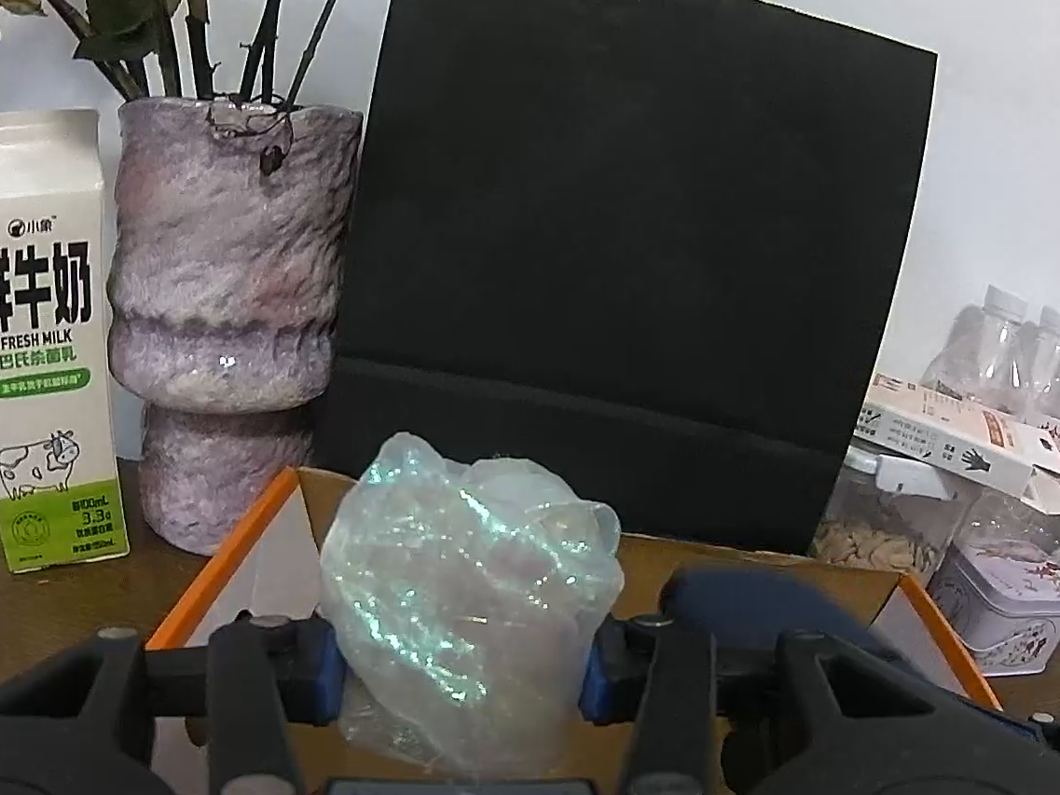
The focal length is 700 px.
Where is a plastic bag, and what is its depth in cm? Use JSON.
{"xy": [469, 586], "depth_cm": 11.2}
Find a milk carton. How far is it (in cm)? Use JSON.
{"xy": [34, 183], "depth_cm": 25.5}
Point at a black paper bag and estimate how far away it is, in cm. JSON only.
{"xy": [635, 203], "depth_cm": 28.1}
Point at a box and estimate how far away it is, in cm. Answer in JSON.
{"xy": [268, 569], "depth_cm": 28.4}
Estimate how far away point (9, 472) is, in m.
0.29
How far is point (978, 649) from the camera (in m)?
0.32
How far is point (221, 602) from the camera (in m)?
0.24
